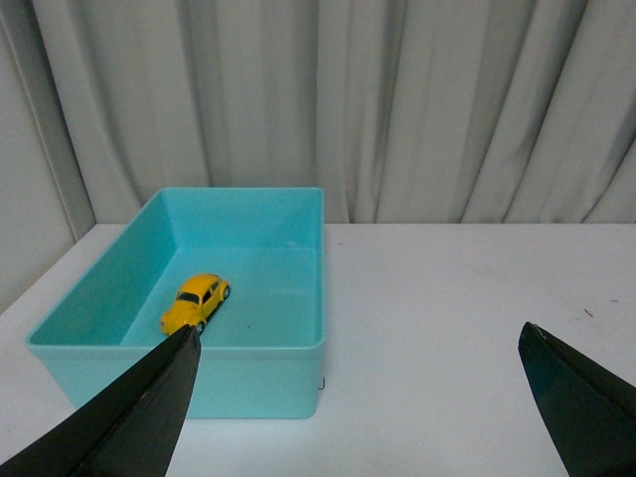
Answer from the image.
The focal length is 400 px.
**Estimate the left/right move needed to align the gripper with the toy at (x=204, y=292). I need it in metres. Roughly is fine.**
0.14 metres left.

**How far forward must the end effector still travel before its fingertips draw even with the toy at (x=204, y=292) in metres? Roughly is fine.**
0.29 metres.

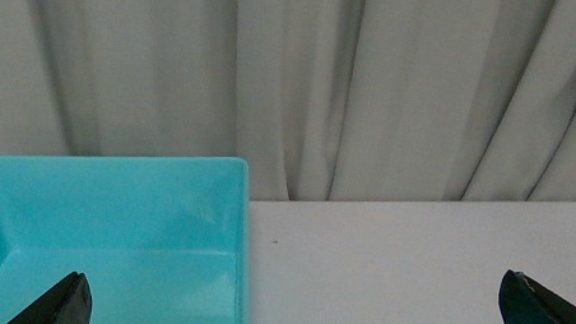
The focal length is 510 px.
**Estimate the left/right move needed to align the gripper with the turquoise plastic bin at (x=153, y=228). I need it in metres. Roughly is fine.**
0.09 metres left.

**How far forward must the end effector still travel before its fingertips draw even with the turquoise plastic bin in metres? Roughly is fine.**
0.31 metres.

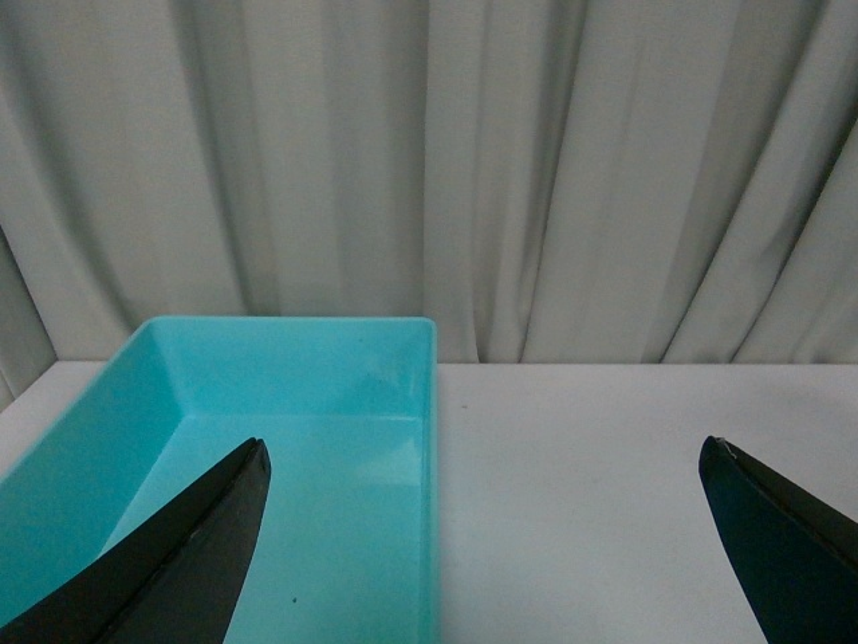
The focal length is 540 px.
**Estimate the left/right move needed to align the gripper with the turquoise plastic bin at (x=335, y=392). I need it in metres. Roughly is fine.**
0.09 metres left.

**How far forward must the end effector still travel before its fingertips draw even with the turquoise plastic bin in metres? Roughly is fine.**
0.31 metres.

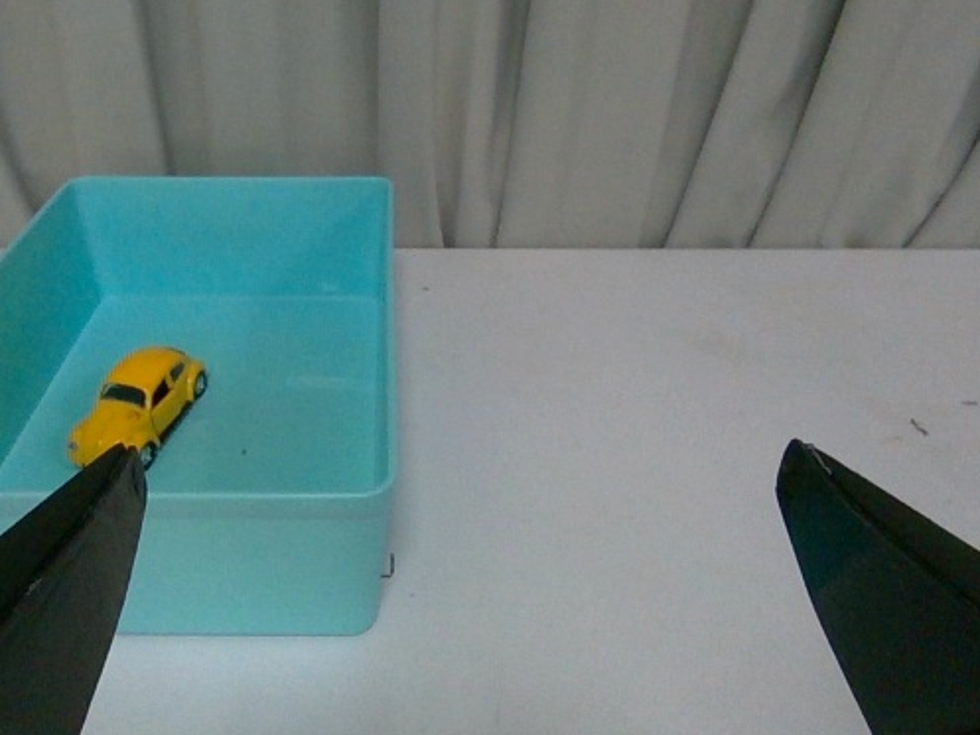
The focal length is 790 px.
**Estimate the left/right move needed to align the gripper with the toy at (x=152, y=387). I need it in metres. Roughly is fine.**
0.14 metres left.

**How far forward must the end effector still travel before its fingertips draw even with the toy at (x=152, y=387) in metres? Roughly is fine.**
0.28 metres.

